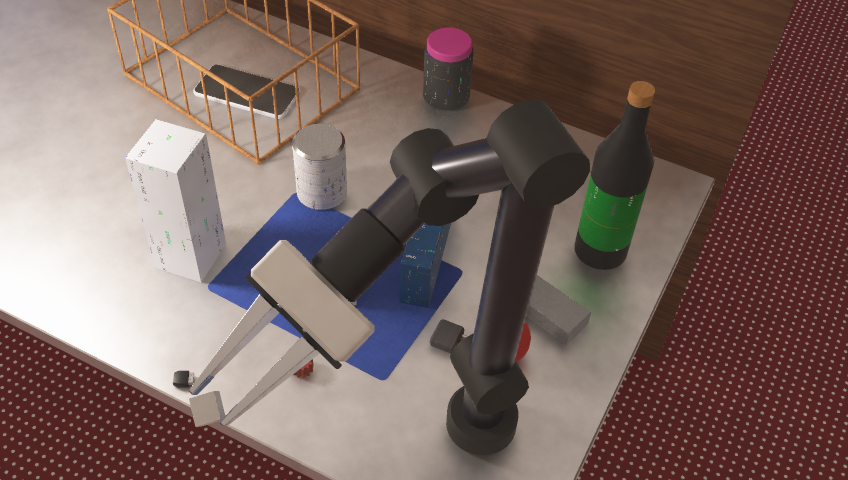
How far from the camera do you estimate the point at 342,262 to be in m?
0.955

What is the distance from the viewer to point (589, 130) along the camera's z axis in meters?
1.773

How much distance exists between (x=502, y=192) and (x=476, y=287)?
0.469 m

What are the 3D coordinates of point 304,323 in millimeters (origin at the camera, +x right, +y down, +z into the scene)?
(-114, 80, 957)

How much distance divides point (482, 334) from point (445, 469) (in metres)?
0.223

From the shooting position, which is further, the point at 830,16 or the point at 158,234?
the point at 830,16

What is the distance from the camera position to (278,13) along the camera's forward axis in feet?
6.393

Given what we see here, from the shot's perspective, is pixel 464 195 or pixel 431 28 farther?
pixel 431 28

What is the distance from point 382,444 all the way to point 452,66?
0.613 m

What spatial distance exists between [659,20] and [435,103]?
0.370 metres

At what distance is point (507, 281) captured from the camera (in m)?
0.989

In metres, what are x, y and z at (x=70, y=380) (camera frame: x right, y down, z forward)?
(-0.725, 0.288, 2.053)

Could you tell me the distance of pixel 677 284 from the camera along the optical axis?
1.935 m

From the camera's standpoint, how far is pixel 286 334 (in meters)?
1.321

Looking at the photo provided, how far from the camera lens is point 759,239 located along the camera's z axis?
7.756 ft

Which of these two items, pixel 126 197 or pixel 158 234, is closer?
pixel 158 234

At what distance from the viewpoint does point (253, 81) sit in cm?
163.2
